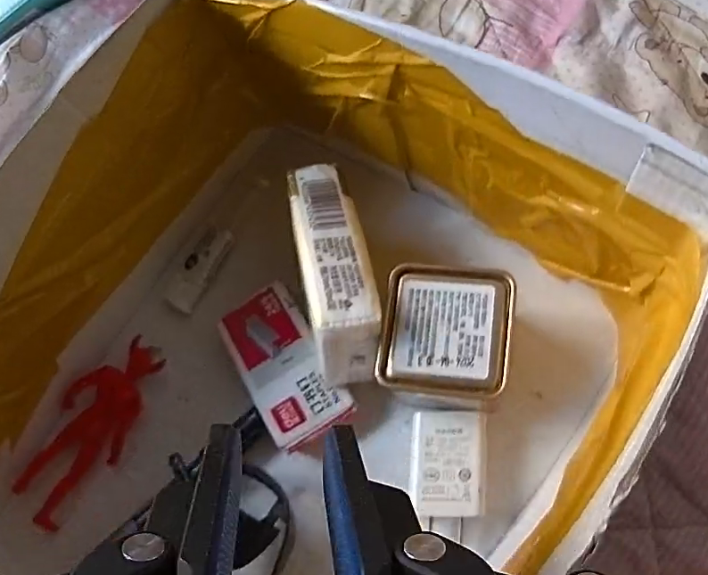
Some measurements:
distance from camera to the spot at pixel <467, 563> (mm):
77
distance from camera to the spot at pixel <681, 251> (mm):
157
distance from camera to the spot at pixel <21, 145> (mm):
182
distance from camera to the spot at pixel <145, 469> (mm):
251
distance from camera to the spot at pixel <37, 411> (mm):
255
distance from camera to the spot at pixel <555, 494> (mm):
208
